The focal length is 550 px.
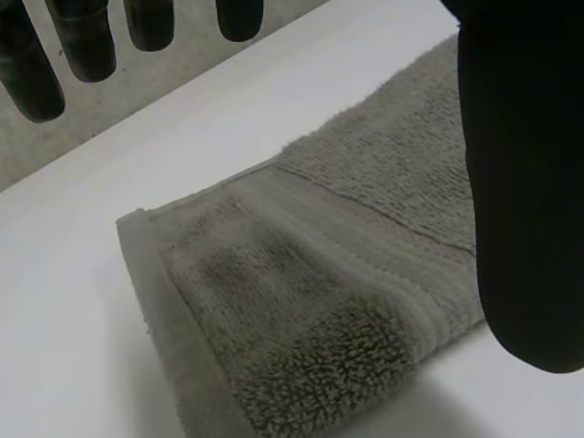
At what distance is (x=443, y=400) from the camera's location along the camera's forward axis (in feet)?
0.525

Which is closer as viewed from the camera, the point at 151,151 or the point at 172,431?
the point at 172,431

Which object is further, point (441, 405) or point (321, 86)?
point (321, 86)

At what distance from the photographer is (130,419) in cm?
20.8

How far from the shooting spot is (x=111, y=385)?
232 millimetres

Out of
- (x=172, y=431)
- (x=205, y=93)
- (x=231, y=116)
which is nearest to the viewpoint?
(x=172, y=431)

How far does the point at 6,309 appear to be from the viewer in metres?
0.346

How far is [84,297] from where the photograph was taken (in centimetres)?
31.4

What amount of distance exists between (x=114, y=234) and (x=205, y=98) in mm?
250

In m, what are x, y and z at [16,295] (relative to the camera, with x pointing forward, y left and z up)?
(0.359, 0.187, -0.052)

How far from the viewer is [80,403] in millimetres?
230

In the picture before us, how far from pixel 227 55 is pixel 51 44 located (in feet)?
0.688

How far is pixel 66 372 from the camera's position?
0.256 meters

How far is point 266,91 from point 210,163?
4.85 inches

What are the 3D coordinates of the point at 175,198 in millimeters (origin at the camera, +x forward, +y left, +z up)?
(382, 81, 14)

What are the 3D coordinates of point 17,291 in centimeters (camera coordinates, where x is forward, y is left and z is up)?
(36.3, 18.8, -5.0)

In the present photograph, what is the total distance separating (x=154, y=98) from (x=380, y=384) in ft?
1.915

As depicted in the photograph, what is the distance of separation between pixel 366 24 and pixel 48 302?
0.399m

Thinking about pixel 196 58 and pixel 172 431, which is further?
pixel 196 58

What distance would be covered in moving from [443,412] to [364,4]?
1.842 feet

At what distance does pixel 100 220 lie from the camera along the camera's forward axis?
407 millimetres

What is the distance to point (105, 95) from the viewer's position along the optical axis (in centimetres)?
65.7

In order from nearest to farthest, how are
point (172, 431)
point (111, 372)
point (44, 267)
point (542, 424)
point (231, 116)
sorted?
point (542, 424)
point (172, 431)
point (111, 372)
point (44, 267)
point (231, 116)
